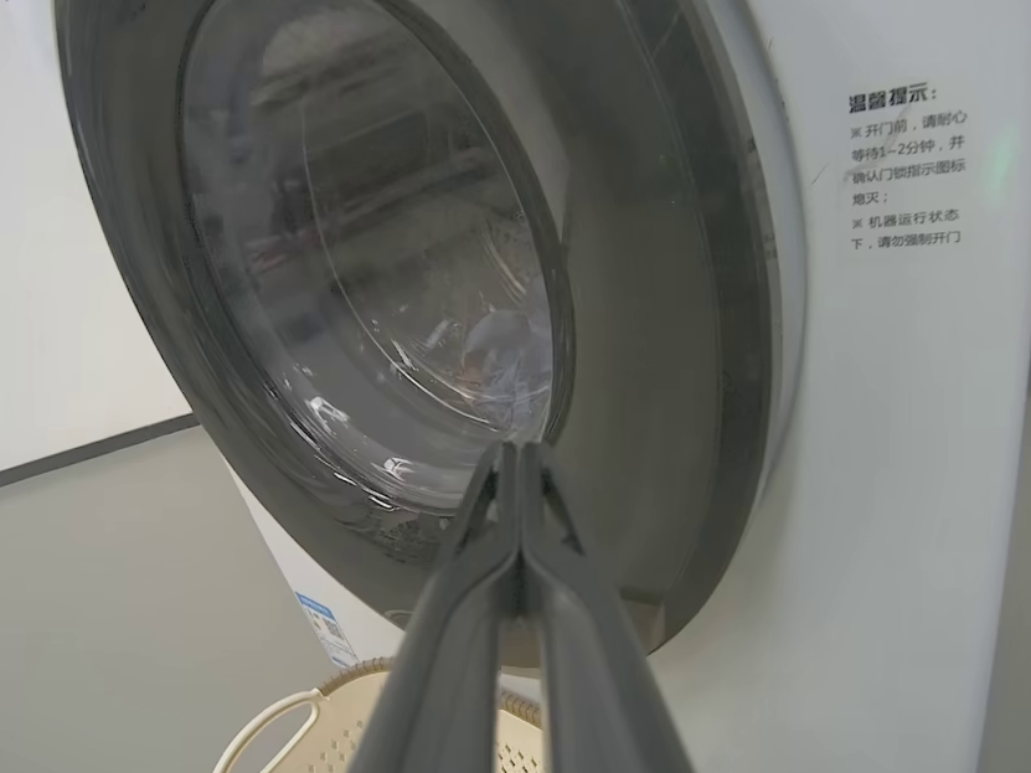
Along its longest axis, how long is the printed notice at [906, 165]?
(A) 6.3 cm
(B) 4.4 cm
(B)
